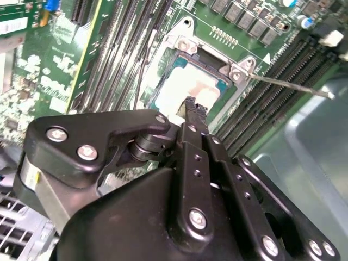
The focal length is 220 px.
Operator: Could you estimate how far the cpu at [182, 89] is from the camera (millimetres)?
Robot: About 171 mm.
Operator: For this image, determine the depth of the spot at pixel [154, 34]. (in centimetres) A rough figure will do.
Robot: 15 cm, roughly.
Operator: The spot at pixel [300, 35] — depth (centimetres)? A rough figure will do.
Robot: Around 15 cm.
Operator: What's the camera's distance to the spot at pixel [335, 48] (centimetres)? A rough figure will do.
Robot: Roughly 14 cm.
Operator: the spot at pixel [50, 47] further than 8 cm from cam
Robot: yes
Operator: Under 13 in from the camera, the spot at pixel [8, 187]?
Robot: yes
